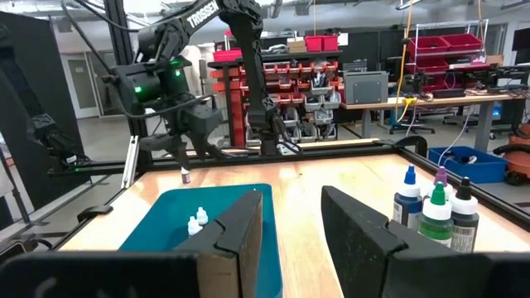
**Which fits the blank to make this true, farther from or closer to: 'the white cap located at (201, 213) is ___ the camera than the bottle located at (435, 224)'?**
farther from

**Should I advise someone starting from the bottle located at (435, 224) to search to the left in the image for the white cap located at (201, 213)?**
yes

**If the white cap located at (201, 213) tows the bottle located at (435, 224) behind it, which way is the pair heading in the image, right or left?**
left

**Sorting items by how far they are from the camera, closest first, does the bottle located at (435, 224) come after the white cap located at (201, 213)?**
no

